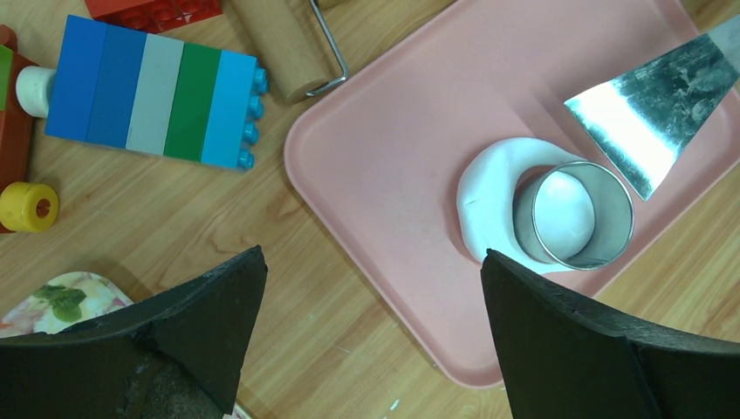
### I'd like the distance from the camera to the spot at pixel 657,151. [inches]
Depth: 10 in.

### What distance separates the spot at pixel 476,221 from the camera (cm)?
24 cm.

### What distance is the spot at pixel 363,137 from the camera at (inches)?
It's about 10 in away.

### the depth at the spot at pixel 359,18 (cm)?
Roughly 25 cm from the viewpoint.

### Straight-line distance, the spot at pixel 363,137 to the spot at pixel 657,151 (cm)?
19 cm or so.

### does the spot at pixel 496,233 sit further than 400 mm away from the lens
no

